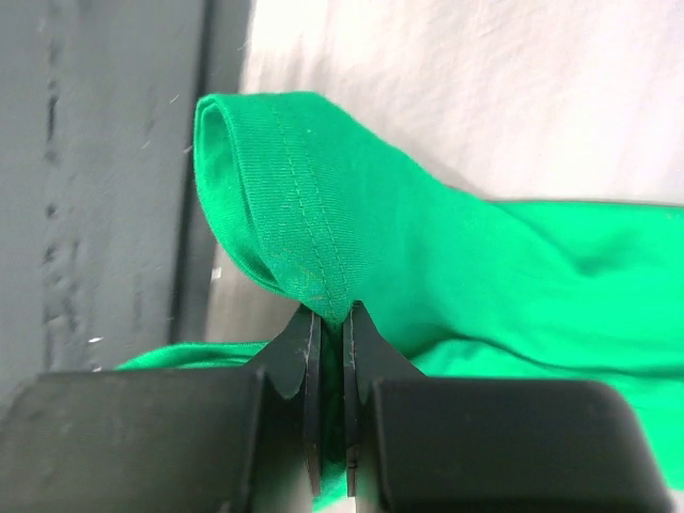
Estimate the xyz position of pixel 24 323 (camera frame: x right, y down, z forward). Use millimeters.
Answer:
(-162, 34, 210)

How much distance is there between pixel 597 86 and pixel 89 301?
302 millimetres

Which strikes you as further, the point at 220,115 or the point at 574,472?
the point at 220,115

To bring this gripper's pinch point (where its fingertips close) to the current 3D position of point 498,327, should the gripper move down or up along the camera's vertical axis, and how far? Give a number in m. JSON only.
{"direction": "down", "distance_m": 0.025}

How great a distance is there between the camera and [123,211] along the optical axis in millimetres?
204

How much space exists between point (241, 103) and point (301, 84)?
0.08 m

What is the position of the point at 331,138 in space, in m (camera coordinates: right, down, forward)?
(-0.004, -0.041, 0.145)

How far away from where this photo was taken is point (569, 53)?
22.7 centimetres

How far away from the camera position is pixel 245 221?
0.451ft

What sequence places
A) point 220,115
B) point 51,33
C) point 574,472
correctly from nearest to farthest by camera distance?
point 574,472, point 220,115, point 51,33

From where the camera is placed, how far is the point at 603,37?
0.23 meters

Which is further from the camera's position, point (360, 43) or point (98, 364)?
point (98, 364)

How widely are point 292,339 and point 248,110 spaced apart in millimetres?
76

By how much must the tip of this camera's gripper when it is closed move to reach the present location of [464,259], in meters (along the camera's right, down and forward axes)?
(0.071, -0.016, 0.087)

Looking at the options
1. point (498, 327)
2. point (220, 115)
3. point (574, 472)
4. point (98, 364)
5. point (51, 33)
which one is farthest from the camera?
point (498, 327)

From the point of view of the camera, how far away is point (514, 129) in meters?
0.23

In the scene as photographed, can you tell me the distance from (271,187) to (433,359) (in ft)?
0.49

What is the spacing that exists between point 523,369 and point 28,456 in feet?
0.89

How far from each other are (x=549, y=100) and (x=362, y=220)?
6.03 inches

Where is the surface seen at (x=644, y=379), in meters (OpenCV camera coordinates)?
(0.209, 0.086, 0.287)

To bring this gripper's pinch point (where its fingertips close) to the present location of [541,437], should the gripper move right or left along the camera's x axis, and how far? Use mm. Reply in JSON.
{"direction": "right", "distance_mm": 18}

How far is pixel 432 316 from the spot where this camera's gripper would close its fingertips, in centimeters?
9.9

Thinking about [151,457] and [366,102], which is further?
[366,102]

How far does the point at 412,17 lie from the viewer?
0.20 metres

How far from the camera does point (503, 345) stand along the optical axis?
25.6 centimetres

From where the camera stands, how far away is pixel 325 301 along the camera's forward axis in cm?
12.4

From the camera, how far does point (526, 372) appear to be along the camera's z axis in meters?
0.26
